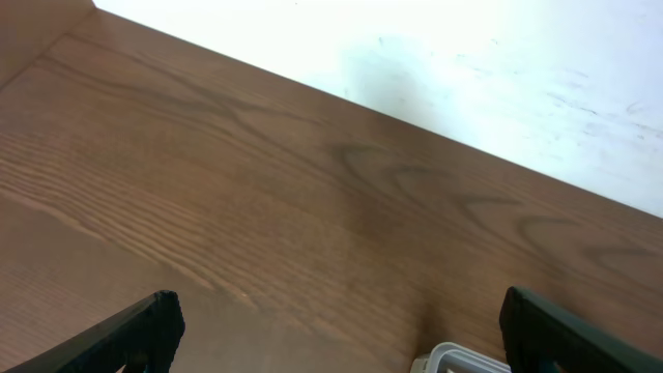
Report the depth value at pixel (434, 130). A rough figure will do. 55cm
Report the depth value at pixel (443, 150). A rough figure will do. 54cm
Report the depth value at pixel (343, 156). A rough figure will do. 52cm
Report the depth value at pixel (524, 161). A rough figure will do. 53cm
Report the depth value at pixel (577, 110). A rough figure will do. 42cm
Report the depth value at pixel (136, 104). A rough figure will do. 53cm
